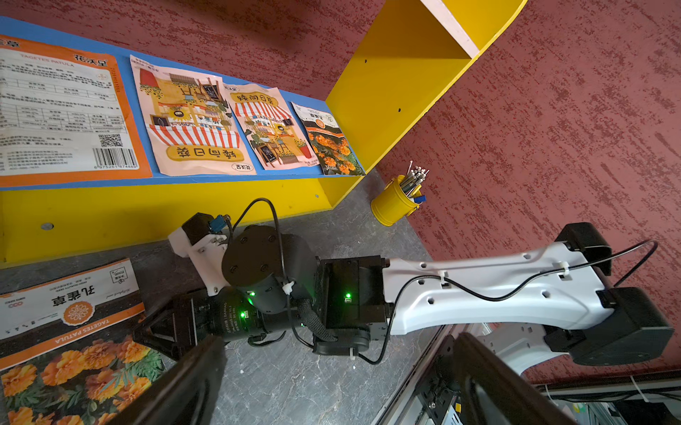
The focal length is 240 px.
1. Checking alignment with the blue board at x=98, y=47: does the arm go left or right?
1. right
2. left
2
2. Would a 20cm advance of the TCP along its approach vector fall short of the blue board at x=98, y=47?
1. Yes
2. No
1
